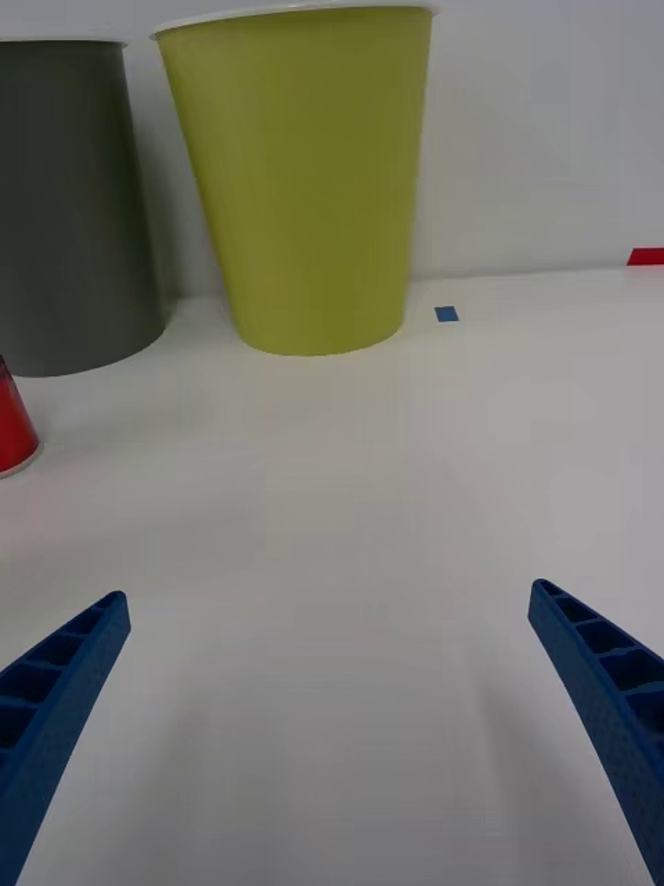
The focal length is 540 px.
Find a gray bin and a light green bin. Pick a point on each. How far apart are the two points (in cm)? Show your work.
Gray bin: pixel (69, 208), depth ≈ 40.1 cm
Light green bin: pixel (306, 179), depth ≈ 37.2 cm
Offset in the image plane ≈ 17.8 cm
Depth offset = 40.1 - 37.2 = 2.9 cm
Distance = √(offset in the image plane² + depth offset²) = √(17.8² + 2.9²) = 18.0 cm
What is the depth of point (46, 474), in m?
0.34
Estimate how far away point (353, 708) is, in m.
0.20
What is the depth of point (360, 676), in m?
0.21
